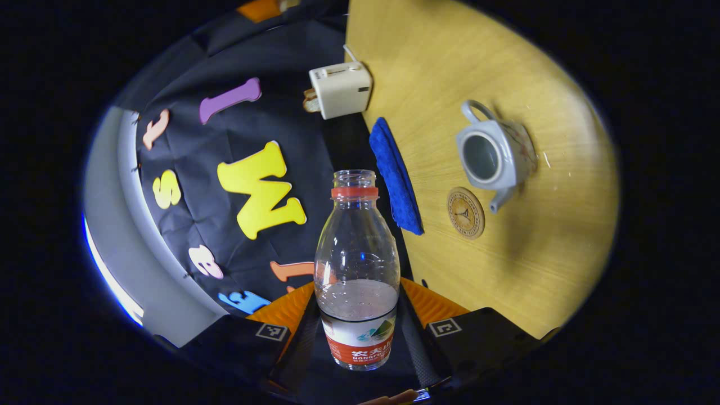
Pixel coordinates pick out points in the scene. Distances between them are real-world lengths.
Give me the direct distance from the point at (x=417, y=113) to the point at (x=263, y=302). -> About 103.2cm
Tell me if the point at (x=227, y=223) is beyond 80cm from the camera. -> No
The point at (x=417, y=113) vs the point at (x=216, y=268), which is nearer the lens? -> The point at (x=417, y=113)
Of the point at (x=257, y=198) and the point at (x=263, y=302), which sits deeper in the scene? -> The point at (x=263, y=302)
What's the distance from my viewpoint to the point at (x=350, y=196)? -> About 9.6cm
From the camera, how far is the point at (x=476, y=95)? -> About 11.9cm
